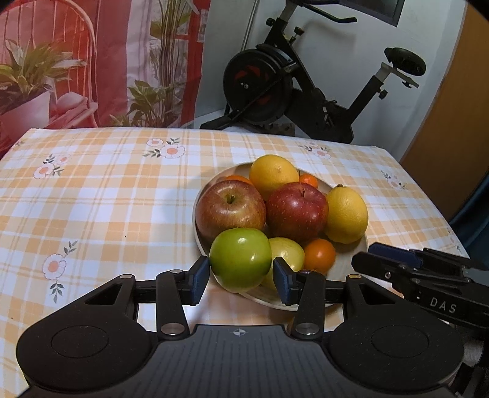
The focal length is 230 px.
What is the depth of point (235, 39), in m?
1.210
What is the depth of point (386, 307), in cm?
6.3
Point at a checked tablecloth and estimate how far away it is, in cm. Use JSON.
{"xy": [107, 199], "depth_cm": 24.4}
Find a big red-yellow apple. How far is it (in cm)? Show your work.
Position in the image: (230, 208)
Edges: (194, 216), (262, 199)
Size in the image = √((262 − 194)² + (216 − 199)²) = 70 px
Physical size ≈ 6.2 cm
Distance = focal length × physical size ÷ size in the image = 230 × 6.2 ÷ 70 = 20.4 cm
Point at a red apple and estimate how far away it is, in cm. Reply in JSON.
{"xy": [296, 208], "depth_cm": 20.4}
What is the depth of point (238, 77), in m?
1.223
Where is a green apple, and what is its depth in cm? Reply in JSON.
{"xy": [240, 259], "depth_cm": 14.0}
